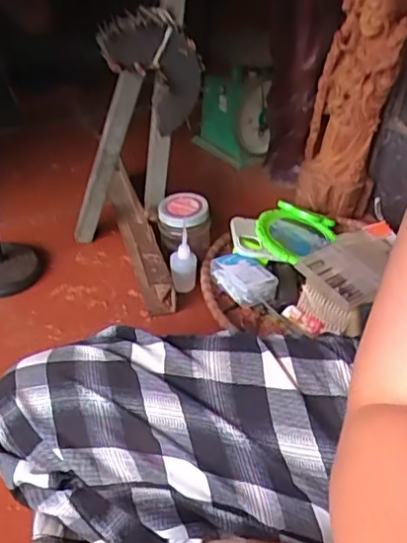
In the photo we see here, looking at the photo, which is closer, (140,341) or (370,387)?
(370,387)

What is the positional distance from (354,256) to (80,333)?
1.202 ft

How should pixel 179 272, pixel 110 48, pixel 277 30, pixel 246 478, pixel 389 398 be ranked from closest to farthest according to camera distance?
pixel 389 398 → pixel 246 478 → pixel 110 48 → pixel 179 272 → pixel 277 30

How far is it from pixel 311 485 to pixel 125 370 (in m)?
0.174

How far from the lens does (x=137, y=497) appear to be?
45.1cm

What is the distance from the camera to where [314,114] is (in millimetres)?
864

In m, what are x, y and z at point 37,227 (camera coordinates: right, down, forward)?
(-0.258, -0.068, 0.890)

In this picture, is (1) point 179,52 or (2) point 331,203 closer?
(1) point 179,52

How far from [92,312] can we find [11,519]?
0.295 m

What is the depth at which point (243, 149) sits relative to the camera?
1078mm

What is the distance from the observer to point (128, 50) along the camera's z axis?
0.673 metres

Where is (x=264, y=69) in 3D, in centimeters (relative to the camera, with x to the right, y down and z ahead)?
(10.3, -34.2, 100.5)

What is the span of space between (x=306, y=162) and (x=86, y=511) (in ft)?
2.123

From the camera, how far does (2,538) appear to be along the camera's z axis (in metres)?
0.517

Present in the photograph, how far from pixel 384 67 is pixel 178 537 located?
637 millimetres

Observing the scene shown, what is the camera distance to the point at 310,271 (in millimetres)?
727

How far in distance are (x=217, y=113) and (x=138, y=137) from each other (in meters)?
0.239

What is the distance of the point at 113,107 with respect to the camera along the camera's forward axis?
0.705 metres

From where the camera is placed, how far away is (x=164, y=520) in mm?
449

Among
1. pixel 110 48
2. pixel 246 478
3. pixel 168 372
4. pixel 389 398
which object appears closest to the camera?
pixel 389 398

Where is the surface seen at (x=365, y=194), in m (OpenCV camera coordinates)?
(0.251, -0.118, 0.917)

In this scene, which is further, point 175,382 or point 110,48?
point 110,48

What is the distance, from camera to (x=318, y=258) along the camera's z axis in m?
0.738
